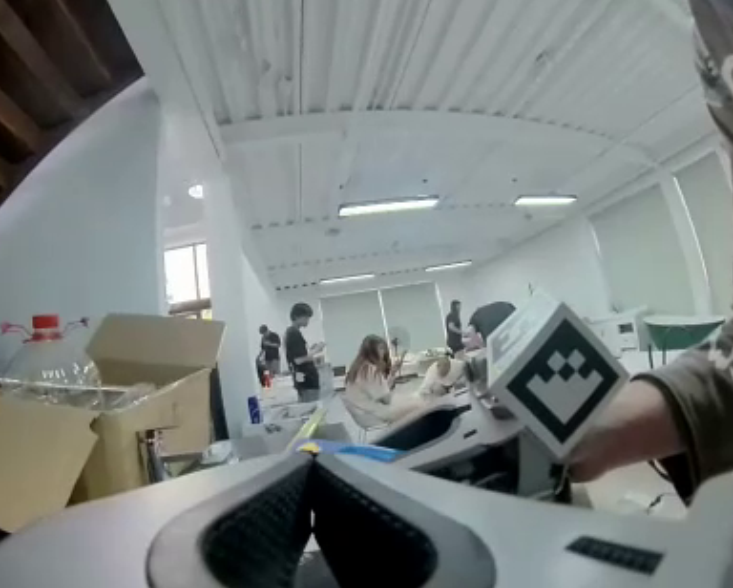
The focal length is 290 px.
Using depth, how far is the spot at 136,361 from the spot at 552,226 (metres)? Just about 5.923 metres.
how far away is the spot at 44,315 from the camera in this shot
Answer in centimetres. Around 40.5 centimetres.
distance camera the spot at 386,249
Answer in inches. About 180.1 inches.
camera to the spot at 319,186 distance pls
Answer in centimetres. Maybe 315.9 centimetres.
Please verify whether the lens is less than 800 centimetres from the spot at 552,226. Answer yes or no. yes
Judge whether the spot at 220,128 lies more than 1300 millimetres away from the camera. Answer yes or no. yes
